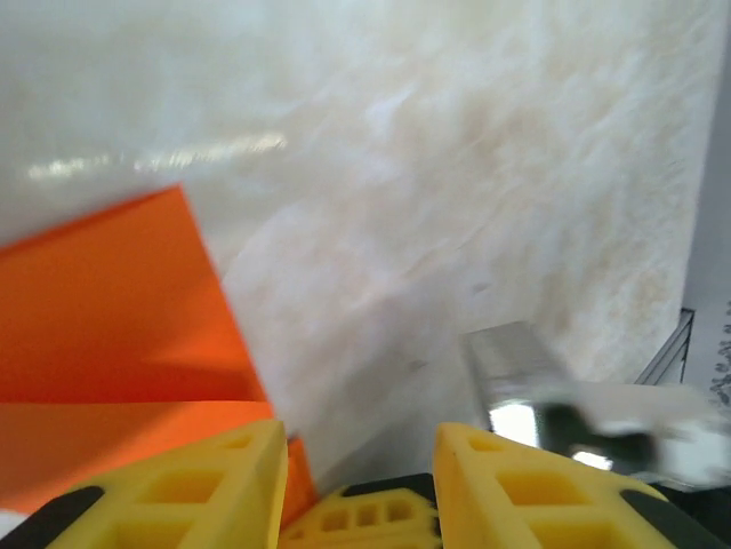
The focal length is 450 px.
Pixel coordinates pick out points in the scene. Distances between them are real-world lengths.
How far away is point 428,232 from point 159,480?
0.143m

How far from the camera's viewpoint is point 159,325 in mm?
120

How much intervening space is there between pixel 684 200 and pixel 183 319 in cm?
51.8

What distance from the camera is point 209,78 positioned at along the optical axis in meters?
0.115

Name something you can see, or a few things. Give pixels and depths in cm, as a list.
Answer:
- orange paper [104, 310]: 11.0 cm

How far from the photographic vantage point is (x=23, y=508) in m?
0.106

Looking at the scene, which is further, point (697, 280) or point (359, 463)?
point (697, 280)

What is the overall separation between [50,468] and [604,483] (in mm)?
120

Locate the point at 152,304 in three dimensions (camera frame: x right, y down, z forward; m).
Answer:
(-0.054, 0.007, 0.117)

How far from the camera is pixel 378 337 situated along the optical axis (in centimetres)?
18.1

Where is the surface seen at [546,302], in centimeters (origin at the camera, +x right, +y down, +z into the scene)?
(11.8, 1.5, 28.1)

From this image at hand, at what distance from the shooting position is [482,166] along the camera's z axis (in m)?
0.204

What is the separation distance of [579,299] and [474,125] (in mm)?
182

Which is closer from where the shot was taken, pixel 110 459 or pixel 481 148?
pixel 110 459

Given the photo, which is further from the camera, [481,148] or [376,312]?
[481,148]

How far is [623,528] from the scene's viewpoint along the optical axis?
5.5 cm

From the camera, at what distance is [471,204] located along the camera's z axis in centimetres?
20.4

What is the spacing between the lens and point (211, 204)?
123 millimetres
